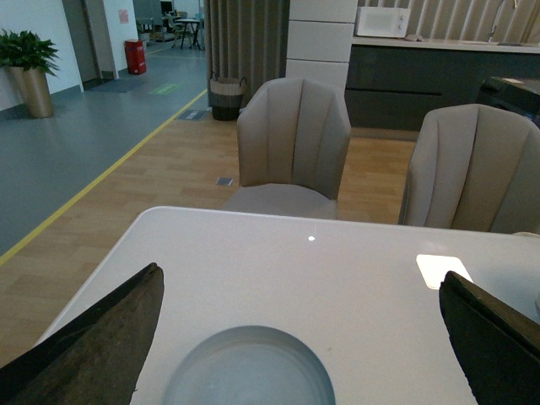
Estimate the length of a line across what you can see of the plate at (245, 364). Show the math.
Physical size: about 18.2 cm
Edges: (180, 365), (322, 365)
Size in the image = 322 - 180 = 142 px
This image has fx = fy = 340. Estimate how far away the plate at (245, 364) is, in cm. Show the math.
Depth = focal length * physical size / size in the image = 340 * 18.2 / 142 = 43.6 cm
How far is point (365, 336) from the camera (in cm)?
49.3
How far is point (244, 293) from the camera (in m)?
0.571
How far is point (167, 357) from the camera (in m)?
0.454
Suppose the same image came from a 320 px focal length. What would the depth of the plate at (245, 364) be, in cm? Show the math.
Depth = focal length * physical size / size in the image = 320 * 18.2 / 142 = 41.0 cm
